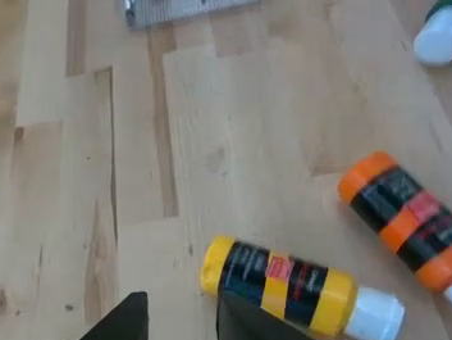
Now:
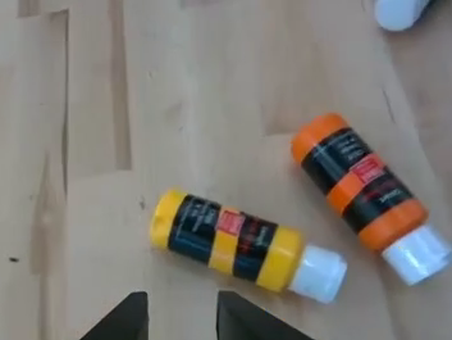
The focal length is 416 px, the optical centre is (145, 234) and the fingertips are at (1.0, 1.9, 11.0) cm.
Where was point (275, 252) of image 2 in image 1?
[328, 296]
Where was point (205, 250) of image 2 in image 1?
[256, 296]
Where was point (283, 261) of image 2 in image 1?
[336, 305]
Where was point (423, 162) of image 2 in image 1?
out of view
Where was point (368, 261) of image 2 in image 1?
[428, 302]
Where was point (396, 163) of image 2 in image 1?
[451, 200]
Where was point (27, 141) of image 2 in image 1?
[78, 193]
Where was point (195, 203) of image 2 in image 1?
[243, 249]
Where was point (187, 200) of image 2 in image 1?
[236, 247]
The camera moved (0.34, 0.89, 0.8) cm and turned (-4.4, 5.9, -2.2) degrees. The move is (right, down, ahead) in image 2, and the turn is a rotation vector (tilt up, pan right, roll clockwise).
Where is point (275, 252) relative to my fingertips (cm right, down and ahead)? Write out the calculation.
In image 1: (328, 296)
Lens distortion: small
Corrected for the turn = (328, 296) rotated by (4.4, -5.9, 2.2) degrees = (276, 268)
Disparity in y = 268 − 252 = 16 px
Pixels from centre = 268 − 234 = 34 px
Depth = (focal length × move down − pixels from centre × move ahead) ÷ disparity = (416 × 0.89 − 34 × 0.8) ÷ 16 = (370.24 − 27.2) ÷ 16 = 343.04 ÷ 16 = 21.4 cm
Right of the camera = (x − centre x) × depth ÷ focal length = (275 − 145) × 21.4 ÷ 416 = 6.7 cm
Down from the camera = (y − centre y) × depth ÷ focal length = (252 − 234) × 21.4 ÷ 416 = 0.9 cm
Offset = (right, down, depth) − fingertips = (6.7, 0.9, 21.4) − (1.0, 1.9, 11.0) = (5.7, -1.0, 10.4) cm
Would closing now pinch that exact spot? no
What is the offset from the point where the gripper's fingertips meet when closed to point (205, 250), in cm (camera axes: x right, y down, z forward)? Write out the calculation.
In image 1: (256, 296)
Lens distortion: small
Corrected for the turn = (256, 296) rotated by (4.4, -5.9, 2.2) degrees = (209, 266)
Disparity in y = 266 − 250 = 16 px
Pixels from centre = 266 − 234 = 32 px
Depth = (focal length × move down − pixels from centre × move ahead) ÷ disparity = (416 × 0.89 − 32 × 0.8) ÷ 16 = (370.24 − 25.6) ÷ 16 = 344.64 ÷ 16 = 21.5 cm
Right of the camera = (x − centre x) × depth ÷ focal length = (205 − 145) × 21.5 ÷ 416 = 3.1 cm
Down from the camera = (y − centre y) × depth ÷ focal length = (250 − 234) × 21.5 ÷ 416 = 0.8 cm
Offset = (right, down, depth) − fingertips = (3.1, 0.8, 21.5) − (1.0, 1.9, 11.0) = (2.1, -1.1, 10.5) cm
Would closing now pinch that exact spot? no
